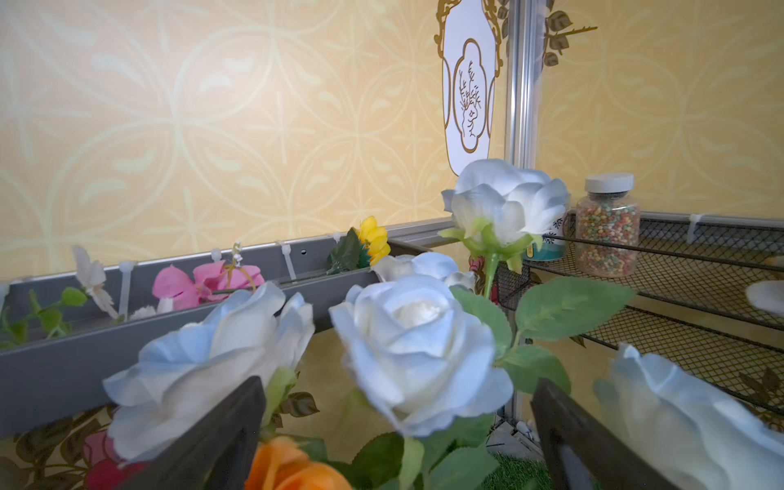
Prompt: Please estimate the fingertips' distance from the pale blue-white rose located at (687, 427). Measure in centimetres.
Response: 10.6 cm.

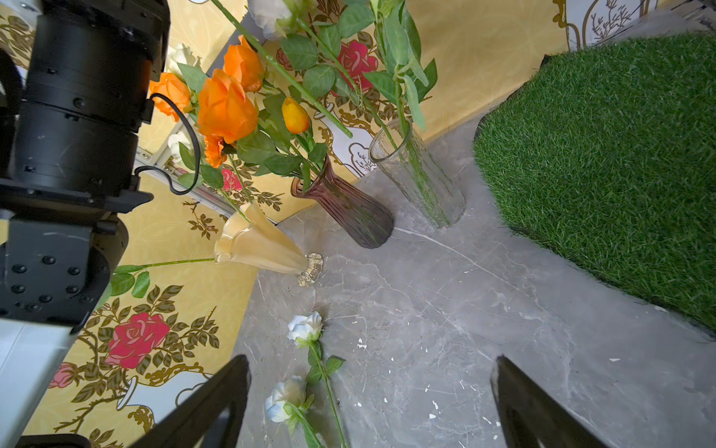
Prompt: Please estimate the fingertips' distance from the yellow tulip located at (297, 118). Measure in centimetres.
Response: 34.1 cm.

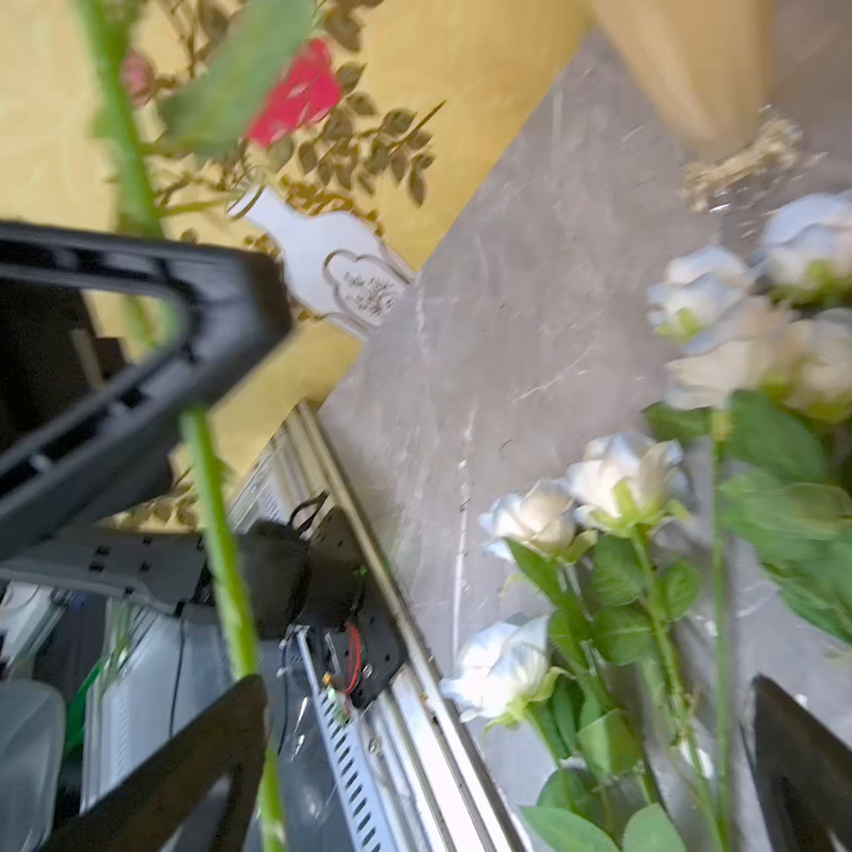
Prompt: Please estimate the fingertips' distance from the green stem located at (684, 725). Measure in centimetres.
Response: 22.2 cm.

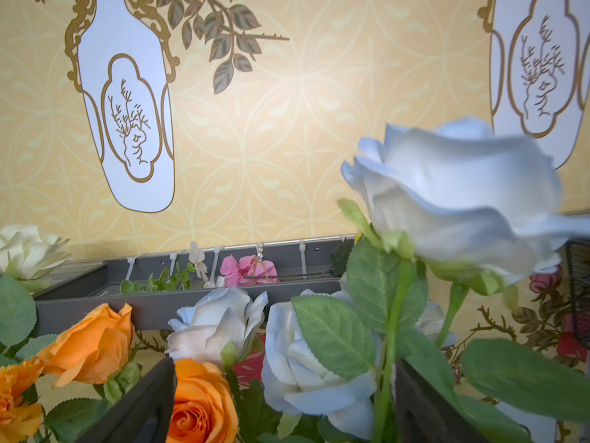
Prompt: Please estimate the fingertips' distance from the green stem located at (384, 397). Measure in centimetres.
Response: 3.6 cm.

